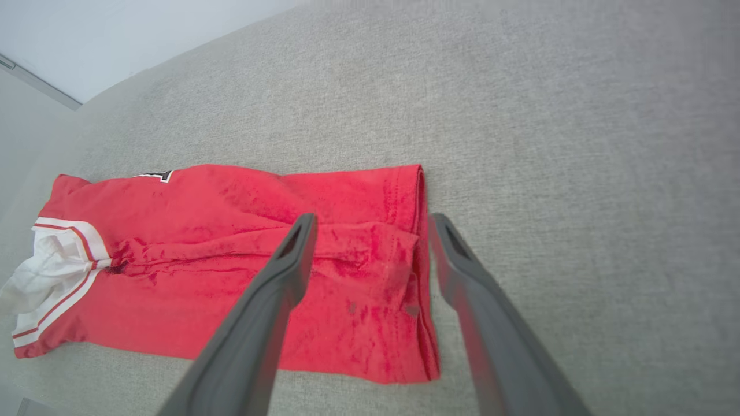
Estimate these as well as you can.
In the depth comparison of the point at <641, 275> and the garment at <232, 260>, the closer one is the point at <641, 275>.
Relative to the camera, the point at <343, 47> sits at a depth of 27.7 centimeters.
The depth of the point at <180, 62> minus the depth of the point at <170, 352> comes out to 22.4 centimeters.
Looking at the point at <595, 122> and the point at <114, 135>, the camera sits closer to the point at <595, 122>.
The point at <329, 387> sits 16.5 centimeters from the camera.
